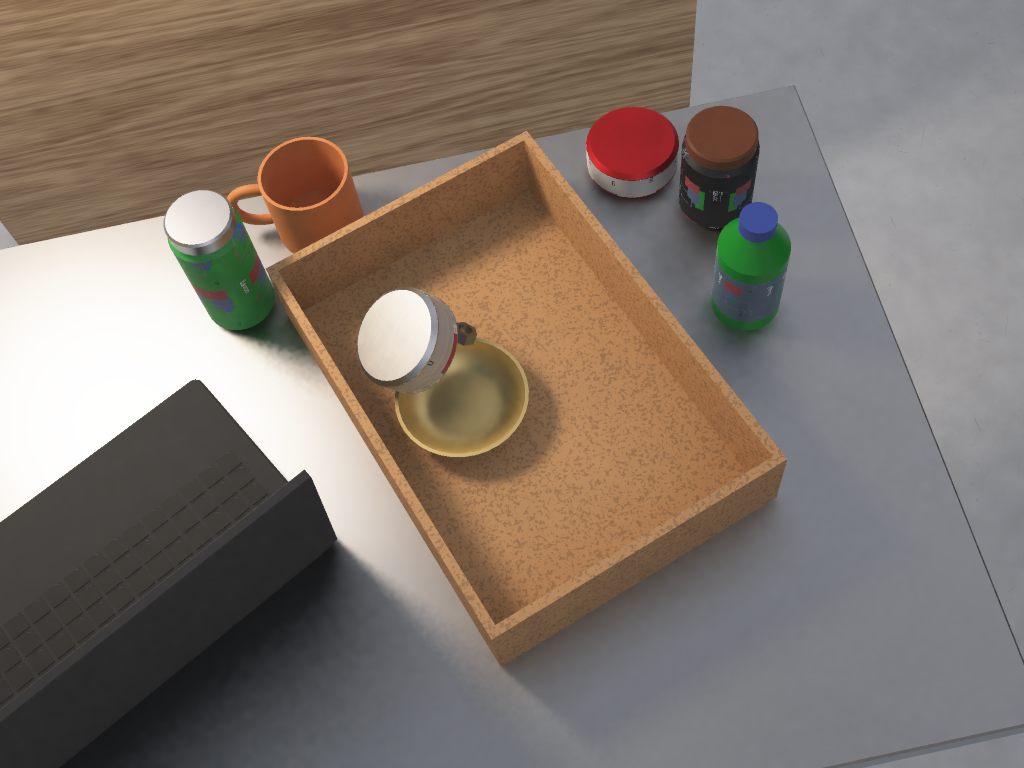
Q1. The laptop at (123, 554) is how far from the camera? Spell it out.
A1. one hundred one centimetres

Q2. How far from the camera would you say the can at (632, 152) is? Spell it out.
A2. one hundred thirteen centimetres

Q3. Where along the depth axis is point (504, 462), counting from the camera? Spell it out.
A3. one hundred three centimetres

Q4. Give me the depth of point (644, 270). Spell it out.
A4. one hundred eleven centimetres

